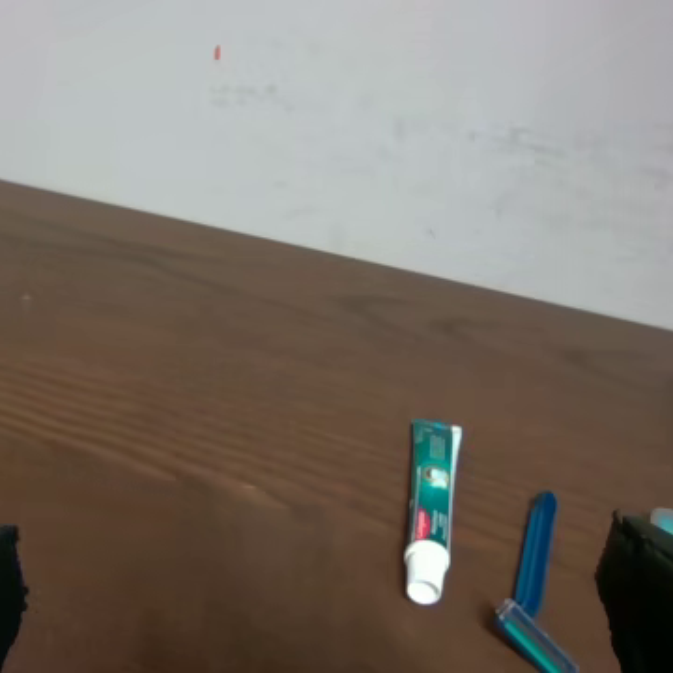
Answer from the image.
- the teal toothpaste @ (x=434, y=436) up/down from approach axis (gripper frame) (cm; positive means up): -14.5
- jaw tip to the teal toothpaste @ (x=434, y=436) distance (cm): 29.0
